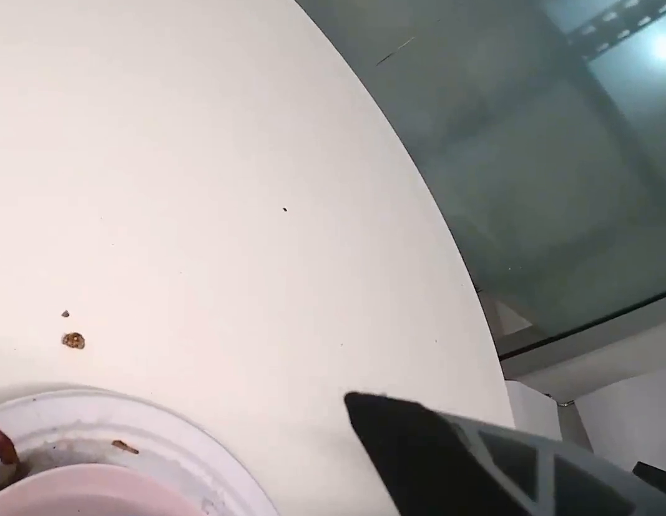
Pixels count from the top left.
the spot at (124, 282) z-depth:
33.0 cm.
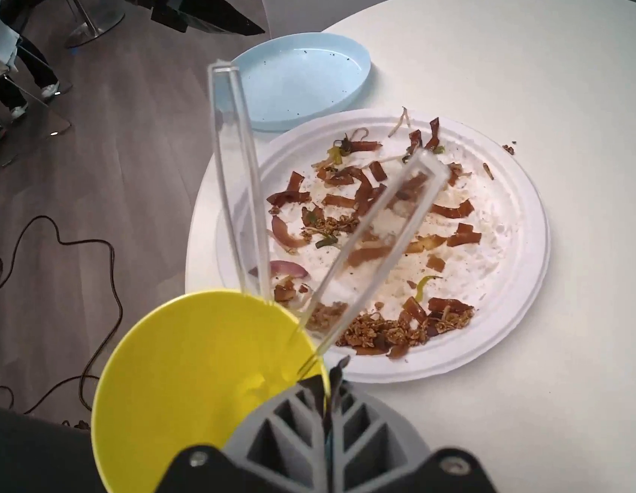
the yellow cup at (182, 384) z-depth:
15.0 cm.
